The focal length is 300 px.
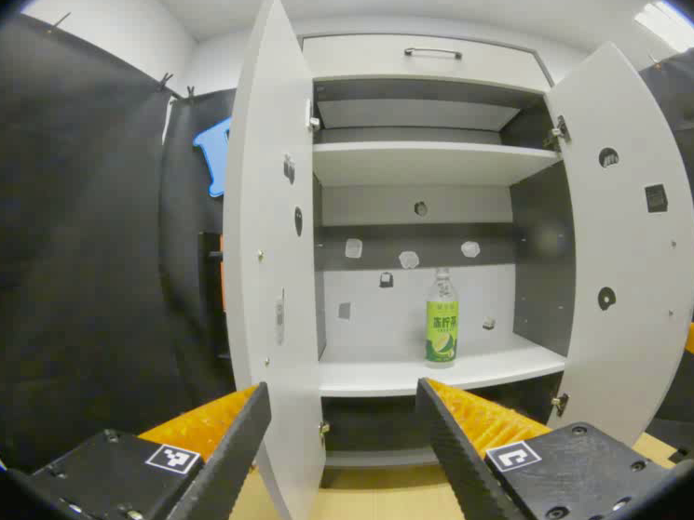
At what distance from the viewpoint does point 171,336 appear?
0.913m

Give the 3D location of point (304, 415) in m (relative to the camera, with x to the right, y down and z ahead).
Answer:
(-0.051, 0.211, 0.308)

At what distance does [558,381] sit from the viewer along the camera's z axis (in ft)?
1.390

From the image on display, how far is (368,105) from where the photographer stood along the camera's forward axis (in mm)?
538

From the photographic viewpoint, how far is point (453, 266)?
0.672 m

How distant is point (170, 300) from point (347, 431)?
76.6cm

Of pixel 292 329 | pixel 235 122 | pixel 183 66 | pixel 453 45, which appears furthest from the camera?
pixel 183 66

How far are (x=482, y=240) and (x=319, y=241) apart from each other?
390mm

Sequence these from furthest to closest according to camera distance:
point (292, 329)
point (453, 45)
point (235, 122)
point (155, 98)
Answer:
point (155, 98), point (453, 45), point (292, 329), point (235, 122)

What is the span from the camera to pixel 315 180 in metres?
0.580

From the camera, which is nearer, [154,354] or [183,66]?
[154,354]

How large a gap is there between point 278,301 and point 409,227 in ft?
1.593

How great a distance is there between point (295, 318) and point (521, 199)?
1.992 ft

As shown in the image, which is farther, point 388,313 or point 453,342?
point 388,313

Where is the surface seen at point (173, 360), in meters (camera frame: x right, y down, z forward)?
(-0.633, 0.422, 0.902)

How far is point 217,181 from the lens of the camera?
93.7 cm

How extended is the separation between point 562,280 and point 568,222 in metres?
0.125

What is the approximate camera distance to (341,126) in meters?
0.657

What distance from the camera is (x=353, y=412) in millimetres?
643

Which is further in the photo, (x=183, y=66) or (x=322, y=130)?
(x=183, y=66)

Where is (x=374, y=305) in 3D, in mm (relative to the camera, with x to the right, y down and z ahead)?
(64, 120, 677)

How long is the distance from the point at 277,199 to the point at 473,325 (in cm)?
61.0

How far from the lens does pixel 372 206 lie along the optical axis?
67.7 cm
